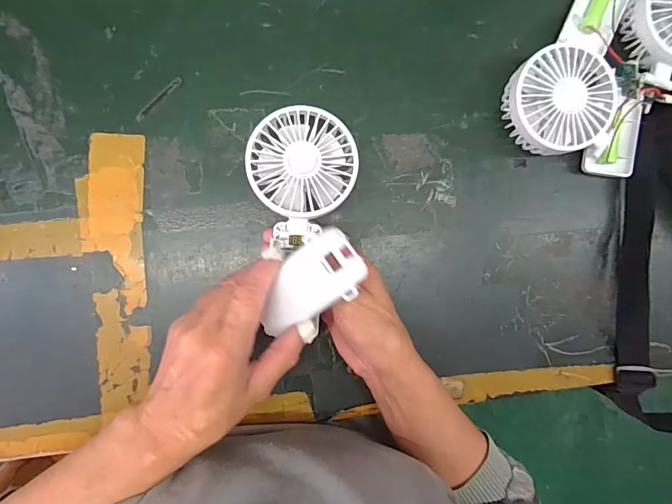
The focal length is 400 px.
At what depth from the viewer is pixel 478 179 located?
1.236 ft

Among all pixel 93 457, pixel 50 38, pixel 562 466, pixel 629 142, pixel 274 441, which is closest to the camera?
pixel 93 457

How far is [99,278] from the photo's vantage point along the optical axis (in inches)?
13.65

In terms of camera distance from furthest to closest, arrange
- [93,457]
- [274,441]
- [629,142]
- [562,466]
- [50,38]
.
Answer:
[562,466] → [629,142] → [50,38] → [274,441] → [93,457]

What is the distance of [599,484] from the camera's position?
3.794 feet

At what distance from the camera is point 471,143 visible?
0.374m

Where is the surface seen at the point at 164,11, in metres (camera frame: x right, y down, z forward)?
(-0.146, -0.204, 0.343)

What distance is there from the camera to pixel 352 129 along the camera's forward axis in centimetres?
36.2

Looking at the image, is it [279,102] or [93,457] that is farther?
[279,102]

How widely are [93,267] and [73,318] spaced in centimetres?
4.8

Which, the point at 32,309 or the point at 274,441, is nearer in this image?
the point at 274,441

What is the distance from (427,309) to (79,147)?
13.20 inches

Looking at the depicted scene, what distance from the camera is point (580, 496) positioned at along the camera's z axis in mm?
1147

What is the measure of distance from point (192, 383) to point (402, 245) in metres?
0.212

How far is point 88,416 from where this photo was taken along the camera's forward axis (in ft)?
1.152

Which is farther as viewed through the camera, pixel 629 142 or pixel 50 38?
pixel 629 142

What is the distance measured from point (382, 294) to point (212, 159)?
0.621 feet

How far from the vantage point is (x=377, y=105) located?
366 millimetres

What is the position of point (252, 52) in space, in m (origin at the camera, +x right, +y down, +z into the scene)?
(-0.073, -0.174, 0.352)

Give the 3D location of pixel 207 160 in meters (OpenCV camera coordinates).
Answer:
(-0.113, -0.080, 0.353)

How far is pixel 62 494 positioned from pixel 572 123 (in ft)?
1.515

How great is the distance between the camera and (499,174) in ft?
1.239

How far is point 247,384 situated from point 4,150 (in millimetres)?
286
